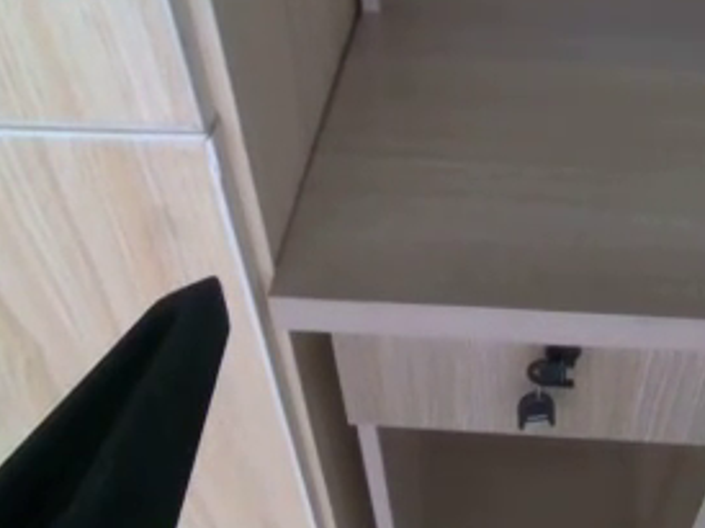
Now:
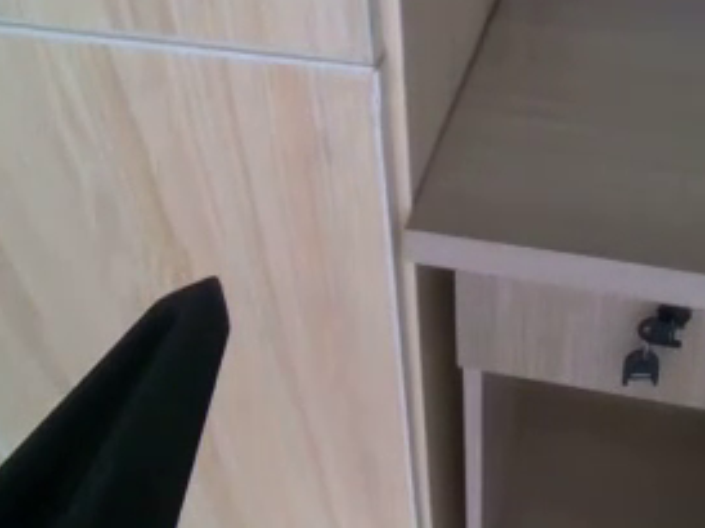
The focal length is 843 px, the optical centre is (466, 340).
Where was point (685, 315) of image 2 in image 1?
[574, 354]
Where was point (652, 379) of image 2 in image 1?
[549, 419]
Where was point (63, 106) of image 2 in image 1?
out of view
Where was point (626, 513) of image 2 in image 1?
out of view
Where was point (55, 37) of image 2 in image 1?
out of view
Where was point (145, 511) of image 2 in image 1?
on the gripper
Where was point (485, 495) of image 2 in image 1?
out of view
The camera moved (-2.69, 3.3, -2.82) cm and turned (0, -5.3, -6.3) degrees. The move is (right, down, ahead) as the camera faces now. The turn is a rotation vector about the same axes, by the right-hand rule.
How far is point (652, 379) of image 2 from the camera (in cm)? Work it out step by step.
Match in image 1: (549, 419)
Lens distortion: small
Without the rotation = (549, 419) rotated by (0, 5.3, 6.3) degrees = (619, 433)
Parallax in y = 433 − 379 = 54 px
Pixels from centre = 433 − 340 = 93 px
Depth = (focal length × move down − pixels from centre × move ahead) / parallax = (843 × 3.3 − 93 × (-2.82)) / 54 = (2781.9 − (-262.26)) / 54 = 3044.16 / 54 = 56.4 cm
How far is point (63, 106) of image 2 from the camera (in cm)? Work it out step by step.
Match in image 1: out of view, so can't triangulate
Depth ≈ 49.2 cm
